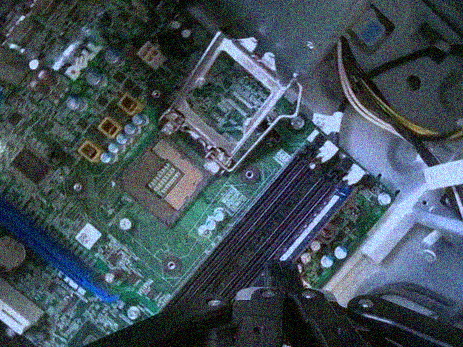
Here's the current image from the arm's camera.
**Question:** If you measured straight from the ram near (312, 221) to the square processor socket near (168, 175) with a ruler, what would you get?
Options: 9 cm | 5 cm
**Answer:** 9 cm

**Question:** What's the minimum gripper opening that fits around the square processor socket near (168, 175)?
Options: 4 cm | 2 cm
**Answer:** 4 cm

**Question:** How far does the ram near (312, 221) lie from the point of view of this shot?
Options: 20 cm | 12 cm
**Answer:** 20 cm

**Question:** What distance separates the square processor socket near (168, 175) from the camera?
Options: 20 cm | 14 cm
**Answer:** 20 cm

